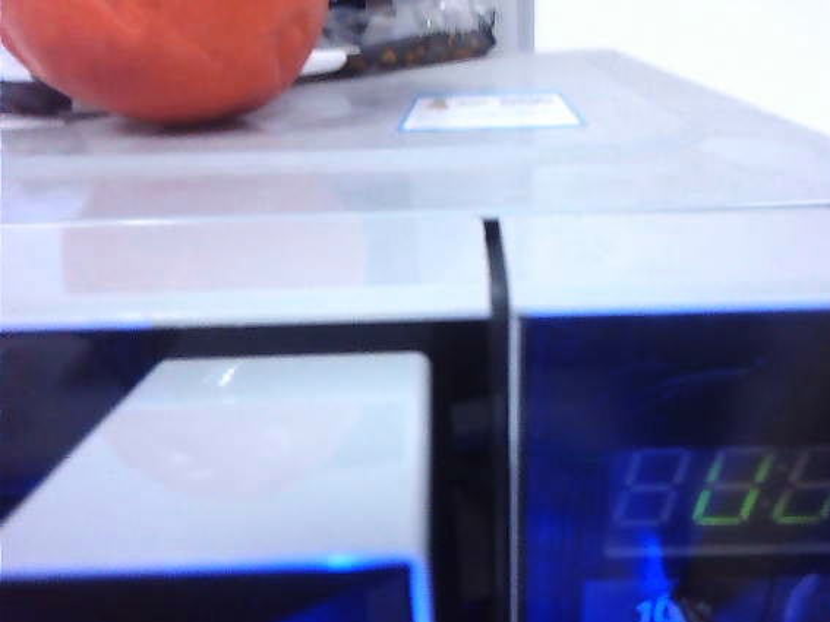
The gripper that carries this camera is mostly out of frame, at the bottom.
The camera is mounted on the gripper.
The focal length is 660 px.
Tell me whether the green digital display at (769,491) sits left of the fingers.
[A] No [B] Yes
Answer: A
